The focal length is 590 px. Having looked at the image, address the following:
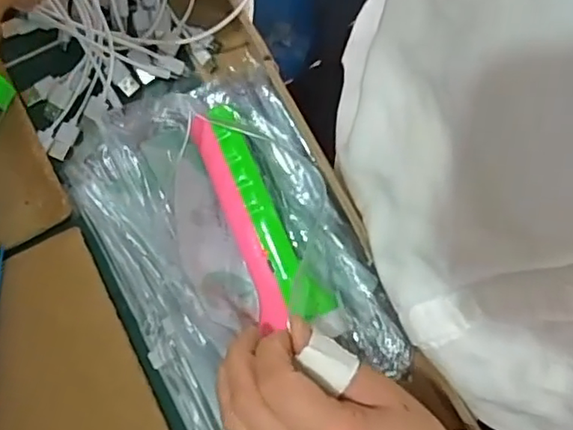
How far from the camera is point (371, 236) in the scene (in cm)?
37.8

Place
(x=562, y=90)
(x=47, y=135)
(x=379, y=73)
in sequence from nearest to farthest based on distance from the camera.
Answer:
(x=562, y=90) → (x=379, y=73) → (x=47, y=135)

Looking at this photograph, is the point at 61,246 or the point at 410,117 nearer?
the point at 410,117

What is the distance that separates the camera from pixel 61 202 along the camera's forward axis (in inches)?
15.59

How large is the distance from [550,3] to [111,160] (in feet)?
0.924

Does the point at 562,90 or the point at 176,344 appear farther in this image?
the point at 176,344

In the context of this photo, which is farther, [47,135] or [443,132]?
[47,135]

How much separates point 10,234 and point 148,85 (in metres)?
0.143

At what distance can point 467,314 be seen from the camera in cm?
34.2

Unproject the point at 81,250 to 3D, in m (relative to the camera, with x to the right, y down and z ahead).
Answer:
(-0.139, 0.024, 0.391)

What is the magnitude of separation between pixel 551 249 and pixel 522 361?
10.1 cm

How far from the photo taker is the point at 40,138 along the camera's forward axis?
405mm

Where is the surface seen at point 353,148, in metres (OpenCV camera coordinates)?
(0.041, -0.042, 0.380)

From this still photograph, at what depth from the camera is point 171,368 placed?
393 millimetres

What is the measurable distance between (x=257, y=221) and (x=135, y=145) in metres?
0.108

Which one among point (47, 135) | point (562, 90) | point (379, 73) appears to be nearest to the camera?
point (562, 90)

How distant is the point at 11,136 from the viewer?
392mm

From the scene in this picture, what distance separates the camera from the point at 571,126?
23.9 cm

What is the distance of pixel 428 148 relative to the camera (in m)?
0.338

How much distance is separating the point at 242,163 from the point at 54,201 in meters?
0.135

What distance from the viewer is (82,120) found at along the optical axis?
0.409m

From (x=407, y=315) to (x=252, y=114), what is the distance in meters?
0.170

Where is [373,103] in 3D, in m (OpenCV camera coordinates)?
(0.052, -0.069, 0.369)
